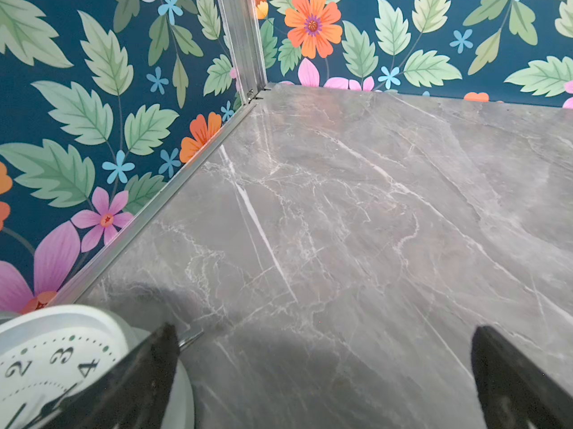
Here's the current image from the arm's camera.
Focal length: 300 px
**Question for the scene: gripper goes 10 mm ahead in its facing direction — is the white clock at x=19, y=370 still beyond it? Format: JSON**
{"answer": true}

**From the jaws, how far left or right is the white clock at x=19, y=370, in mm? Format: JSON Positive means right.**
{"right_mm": -133}

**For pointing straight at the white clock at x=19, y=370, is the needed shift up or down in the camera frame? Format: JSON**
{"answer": "down"}

